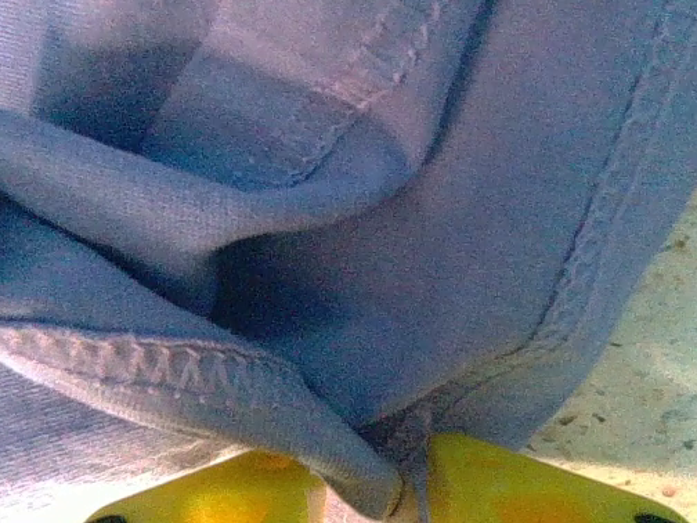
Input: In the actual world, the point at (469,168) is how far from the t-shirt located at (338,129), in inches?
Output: The direct distance between the point at (469,168) and the t-shirt located at (338,129) works out to 0.7 in.
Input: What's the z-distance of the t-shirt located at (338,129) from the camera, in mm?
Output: In camera coordinates, the t-shirt located at (338,129) has a depth of 72 mm.
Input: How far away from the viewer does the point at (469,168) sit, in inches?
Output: From the lens, the point at (469,168) is about 2.9 in away.
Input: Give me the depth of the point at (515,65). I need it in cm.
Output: The z-distance from the camera to the point at (515,65) is 6.8 cm.
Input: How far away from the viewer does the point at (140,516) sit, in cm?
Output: Relative to the camera, the point at (140,516) sits at a depth of 6.5 cm.
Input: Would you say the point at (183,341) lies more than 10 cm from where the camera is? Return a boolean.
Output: false
